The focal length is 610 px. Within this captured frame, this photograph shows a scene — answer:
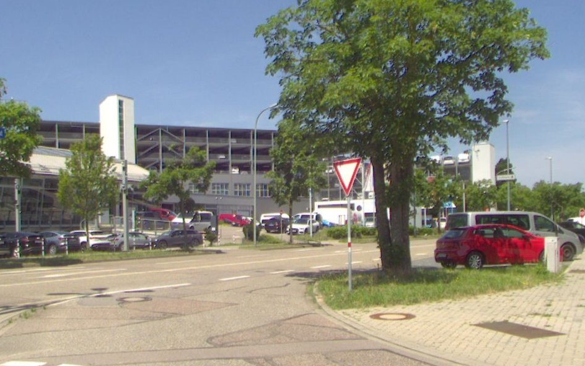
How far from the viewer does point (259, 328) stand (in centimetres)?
967

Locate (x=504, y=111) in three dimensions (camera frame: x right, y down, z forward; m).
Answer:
(5.39, -1.72, 16.62)

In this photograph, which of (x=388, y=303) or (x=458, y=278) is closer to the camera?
(x=388, y=303)

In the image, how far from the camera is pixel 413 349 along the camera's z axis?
8268 mm

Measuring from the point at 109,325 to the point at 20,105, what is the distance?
1735cm

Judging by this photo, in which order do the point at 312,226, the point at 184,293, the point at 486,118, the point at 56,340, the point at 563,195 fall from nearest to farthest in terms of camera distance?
the point at 56,340
the point at 184,293
the point at 486,118
the point at 312,226
the point at 563,195

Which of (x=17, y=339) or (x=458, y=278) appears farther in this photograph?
(x=458, y=278)

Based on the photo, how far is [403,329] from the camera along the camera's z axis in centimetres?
965

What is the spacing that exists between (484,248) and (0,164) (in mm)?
20265

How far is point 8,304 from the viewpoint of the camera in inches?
480

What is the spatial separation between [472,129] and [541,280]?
13.6ft

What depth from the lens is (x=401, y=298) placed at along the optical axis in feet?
40.8

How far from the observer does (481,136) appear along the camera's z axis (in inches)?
646

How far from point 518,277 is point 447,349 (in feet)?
28.2

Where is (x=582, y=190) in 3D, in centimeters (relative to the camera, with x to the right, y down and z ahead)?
(3243, 103, 7308)

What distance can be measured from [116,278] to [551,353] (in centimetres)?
1435

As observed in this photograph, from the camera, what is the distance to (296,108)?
18.7m

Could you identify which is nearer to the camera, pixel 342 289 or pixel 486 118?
pixel 342 289

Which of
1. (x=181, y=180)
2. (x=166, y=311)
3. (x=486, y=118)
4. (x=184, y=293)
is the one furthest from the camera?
(x=181, y=180)

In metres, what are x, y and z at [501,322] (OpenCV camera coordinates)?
(3.29, 2.16, 10.01)

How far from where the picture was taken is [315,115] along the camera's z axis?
1865 centimetres

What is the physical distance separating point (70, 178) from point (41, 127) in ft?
33.0

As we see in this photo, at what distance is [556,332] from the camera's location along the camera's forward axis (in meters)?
9.09
